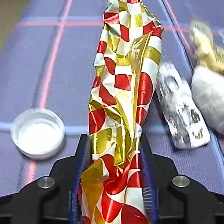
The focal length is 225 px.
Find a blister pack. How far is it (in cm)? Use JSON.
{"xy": [181, 112], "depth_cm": 17.2}
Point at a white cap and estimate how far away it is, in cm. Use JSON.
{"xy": [37, 132], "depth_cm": 16.4}
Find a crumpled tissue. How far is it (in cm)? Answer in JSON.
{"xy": [221, 105], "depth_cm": 16.8}
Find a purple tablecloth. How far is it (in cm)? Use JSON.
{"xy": [54, 61], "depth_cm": 23.1}
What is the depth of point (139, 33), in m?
0.15
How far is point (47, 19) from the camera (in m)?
0.29
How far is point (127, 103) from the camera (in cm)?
12.3
